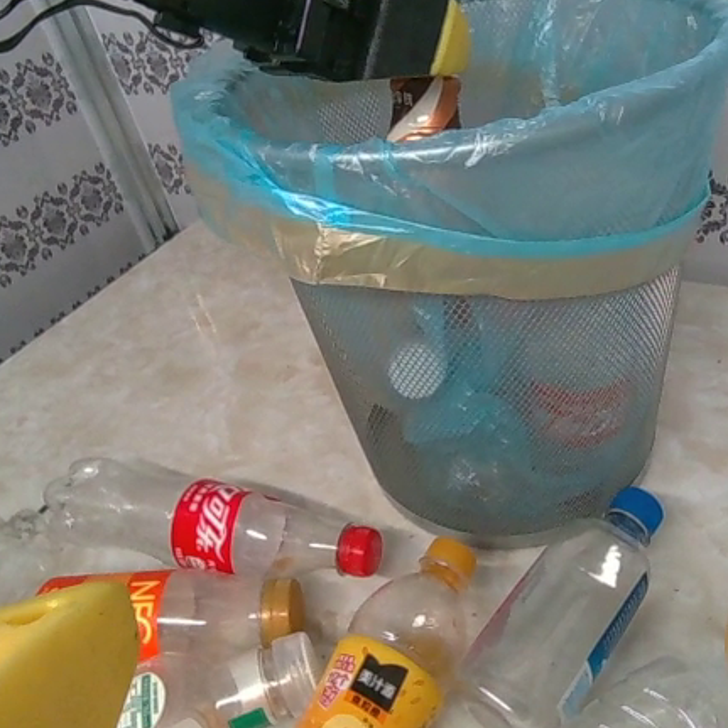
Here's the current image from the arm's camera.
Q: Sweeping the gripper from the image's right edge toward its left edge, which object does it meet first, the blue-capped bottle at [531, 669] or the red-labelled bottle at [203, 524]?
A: The blue-capped bottle.
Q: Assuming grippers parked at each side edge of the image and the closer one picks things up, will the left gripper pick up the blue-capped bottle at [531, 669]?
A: No.
